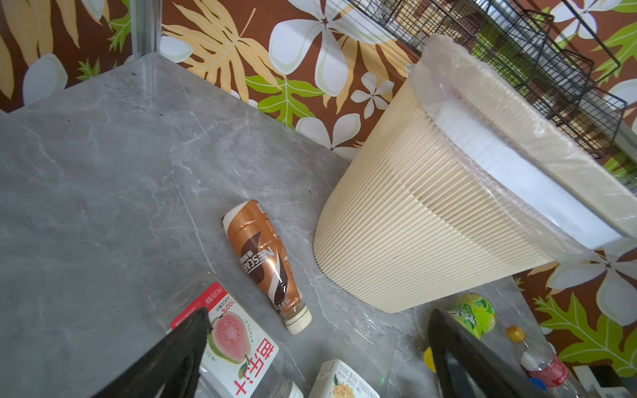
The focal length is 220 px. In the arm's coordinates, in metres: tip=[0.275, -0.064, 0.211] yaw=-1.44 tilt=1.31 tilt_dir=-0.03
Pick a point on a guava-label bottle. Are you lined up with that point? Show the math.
Guava-label bottle: at (234, 345)
Going straight down, the gripper lands at: (225, 380)
Gap right in the image ≈ 0.001 m
Gap up in the image ≈ 0.024 m
Image right, in the arm's axes = (cos(yaw), sin(yaw)) = (cos(-1.44), sin(-1.44)) = (0.130, -0.991)
Image up, in the arm's axes = (-sin(yaw), cos(yaw)) = (0.991, 0.130)
Move = gap right * image right + gap up * image up = 0.001 * (0.130, -0.991) + 0.024 * (0.991, 0.130) = (0.024, 0.002) m
Goal = tip + move = (0.275, -0.064) + (0.024, 0.002) = (0.299, -0.062) m
Length of the move = sqrt(0.024^2 + 0.002^2) = 0.024 m
Lined up (within 0.02 m)? 0.024 >= 0.02, so no
